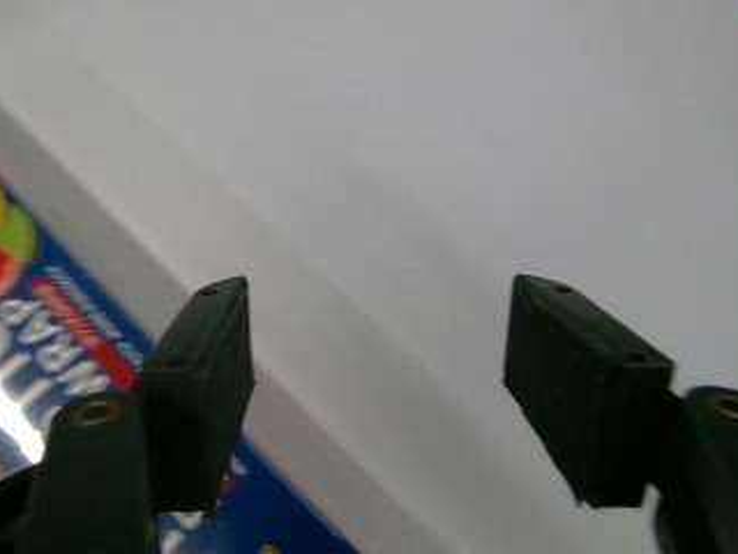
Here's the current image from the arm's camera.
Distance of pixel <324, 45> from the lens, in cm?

24.7 cm.

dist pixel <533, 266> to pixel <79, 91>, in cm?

22.1 cm.

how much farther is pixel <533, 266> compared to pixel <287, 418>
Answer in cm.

3.2 cm.

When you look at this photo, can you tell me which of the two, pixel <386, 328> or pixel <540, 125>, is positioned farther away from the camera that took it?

Pixel <540, 125>.

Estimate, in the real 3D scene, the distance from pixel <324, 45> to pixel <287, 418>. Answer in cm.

17.9 cm.

